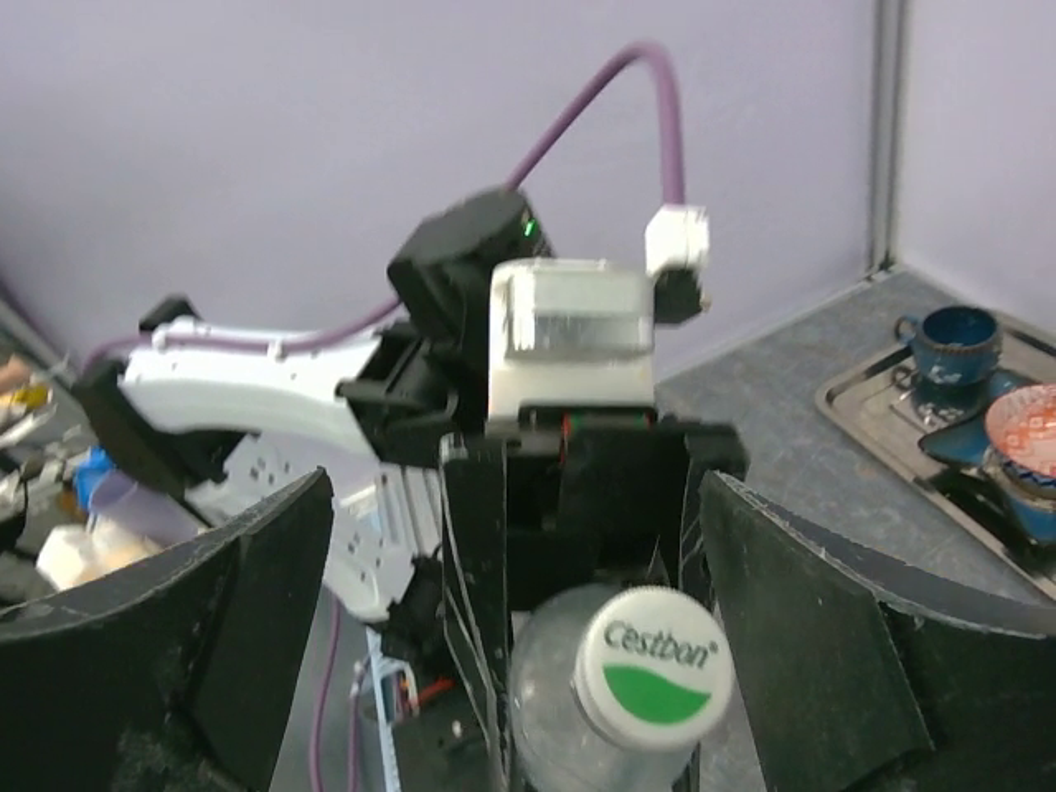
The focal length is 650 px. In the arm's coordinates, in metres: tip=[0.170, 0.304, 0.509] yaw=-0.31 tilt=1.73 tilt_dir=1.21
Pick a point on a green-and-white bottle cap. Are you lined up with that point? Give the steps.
Green-and-white bottle cap: pixel (654, 660)
Going straight down, the gripper lands at: (583, 627)
Error right in the image ≈ 0.022 m
Error up in the image ≈ -0.034 m
Image right, in the arm's axes = (cos(yaw), sin(yaw)) = (cos(-0.31), sin(-0.31)) = (0.952, -0.305)
Image up, in the arm's axes = (-sin(yaw), cos(yaw)) = (0.305, 0.952)
Move = error right × image right + error up × image up = 0.022 × (0.952, -0.305) + (-0.034) × (0.305, 0.952) = (0.011, -0.039) m
Goal = tip + move = (0.170, 0.304) + (0.011, -0.039) = (0.181, 0.265) m
Distance to move = √(0.011² + (-0.039)²) = 0.041 m
Lined up (within 0.02 m)? 0.041 ≥ 0.02, so no
